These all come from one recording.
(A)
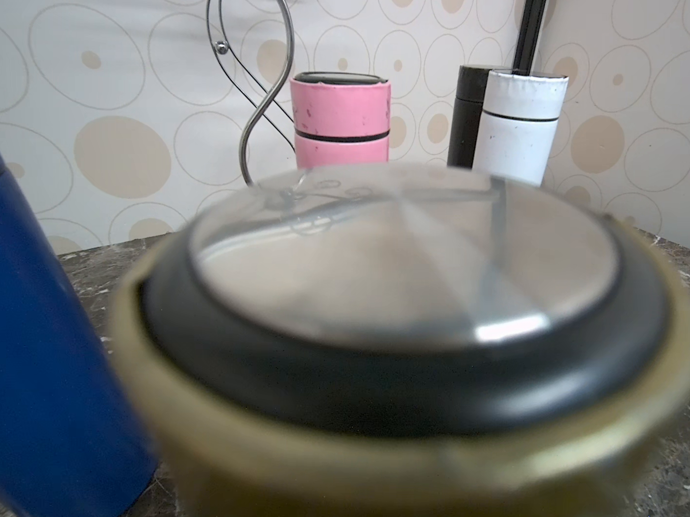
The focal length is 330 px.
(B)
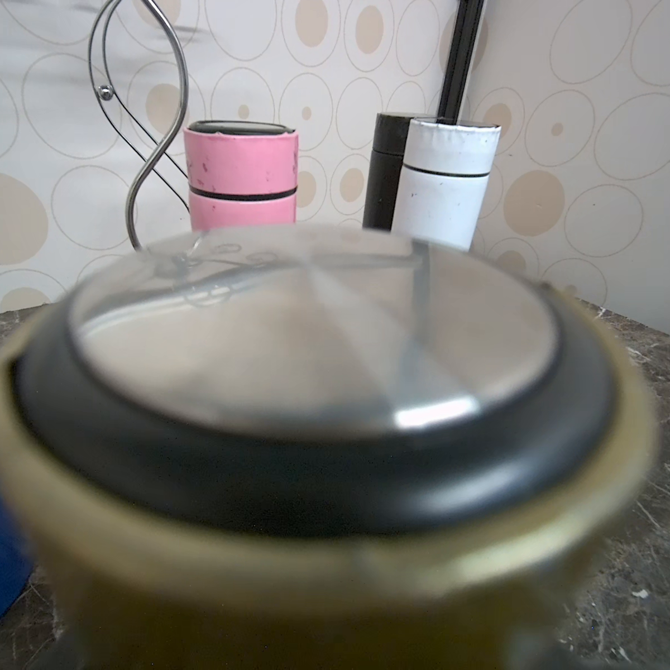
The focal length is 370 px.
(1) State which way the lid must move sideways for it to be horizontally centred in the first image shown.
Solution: left
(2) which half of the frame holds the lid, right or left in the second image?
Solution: right
